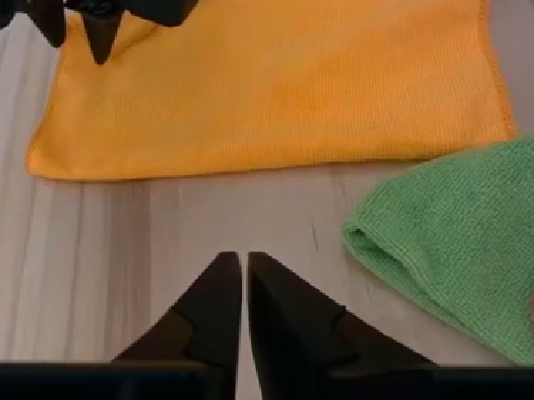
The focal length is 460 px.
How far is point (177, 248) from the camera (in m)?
0.28
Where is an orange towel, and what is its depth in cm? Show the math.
Position in the image: (291, 59)
Edge pixels: (56, 71), (488, 40)
Apparent span = √((488 - 56)² + (71 - 40)²) = 433 px
True span ≈ 30.2 cm
Distance = focal length · true span / apparent span = 460 · 30.2 / 433 = 32.1 cm
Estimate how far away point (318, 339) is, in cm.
6.5
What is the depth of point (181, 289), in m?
0.26
